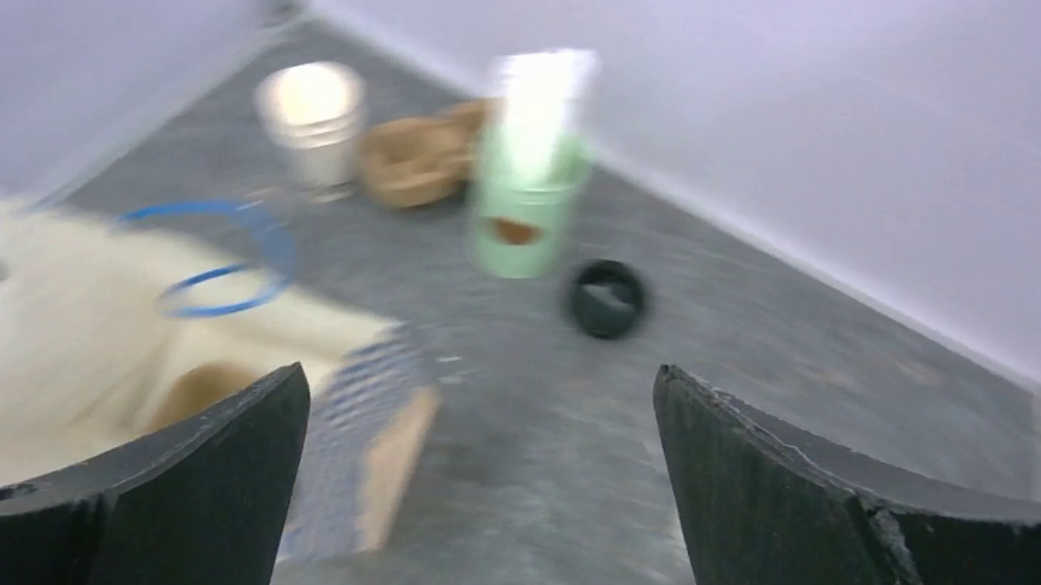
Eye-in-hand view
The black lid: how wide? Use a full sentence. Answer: A gripper closing on the black lid needs an opening of about 0.083 m.
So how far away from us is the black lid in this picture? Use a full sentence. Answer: The camera depth at the black lid is 0.697 m.
